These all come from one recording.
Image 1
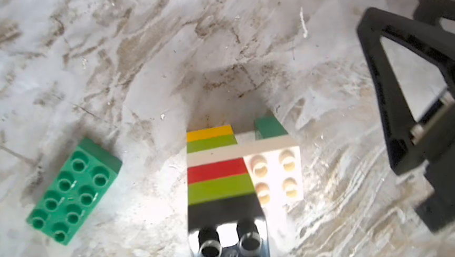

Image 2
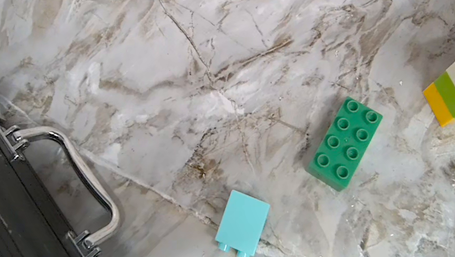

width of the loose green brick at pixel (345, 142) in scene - 0.03 m
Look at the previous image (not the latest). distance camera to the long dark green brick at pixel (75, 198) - 0.24 m
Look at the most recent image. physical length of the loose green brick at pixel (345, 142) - 0.07 m
